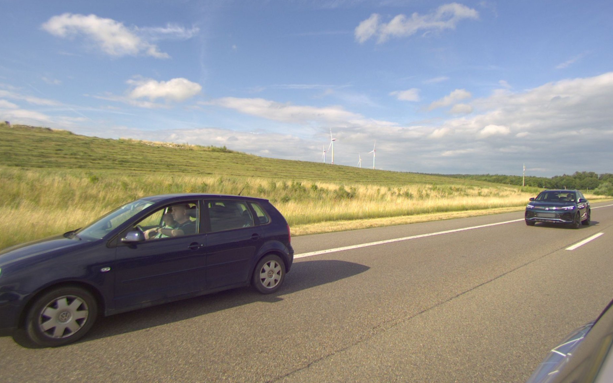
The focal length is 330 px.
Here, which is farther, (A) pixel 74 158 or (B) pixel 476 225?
(A) pixel 74 158

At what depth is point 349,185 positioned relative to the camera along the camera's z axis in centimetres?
4562

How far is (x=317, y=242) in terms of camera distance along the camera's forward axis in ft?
31.4

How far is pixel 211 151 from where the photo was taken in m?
75.7

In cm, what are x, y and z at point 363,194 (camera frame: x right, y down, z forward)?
(604, 29, 3479)

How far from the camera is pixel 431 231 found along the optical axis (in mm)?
12587

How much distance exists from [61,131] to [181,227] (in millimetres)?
80732

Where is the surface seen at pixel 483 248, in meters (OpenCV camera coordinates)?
(4.58, 1.41, 8.58)

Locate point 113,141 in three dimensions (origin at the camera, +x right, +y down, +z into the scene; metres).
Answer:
(-35.96, -8.89, 60.10)

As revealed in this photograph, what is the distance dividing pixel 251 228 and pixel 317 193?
29.3m

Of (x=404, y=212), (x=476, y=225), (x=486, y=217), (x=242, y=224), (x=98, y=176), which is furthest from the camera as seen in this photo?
(x=98, y=176)

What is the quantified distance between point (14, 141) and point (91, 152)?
9.57 meters

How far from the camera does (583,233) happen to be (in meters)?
11.9

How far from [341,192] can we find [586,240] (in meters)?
25.0

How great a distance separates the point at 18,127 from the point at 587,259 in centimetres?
7807

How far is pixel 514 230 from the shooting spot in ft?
42.0

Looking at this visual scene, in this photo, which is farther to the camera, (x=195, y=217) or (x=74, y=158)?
(x=74, y=158)

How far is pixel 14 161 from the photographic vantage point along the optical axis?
30.3 m

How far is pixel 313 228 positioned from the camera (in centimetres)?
1245

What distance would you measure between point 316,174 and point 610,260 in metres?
53.9

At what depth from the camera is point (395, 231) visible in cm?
1255

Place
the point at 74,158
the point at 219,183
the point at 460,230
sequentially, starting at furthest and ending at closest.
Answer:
the point at 74,158 > the point at 219,183 > the point at 460,230

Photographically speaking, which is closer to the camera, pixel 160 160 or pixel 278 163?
pixel 160 160
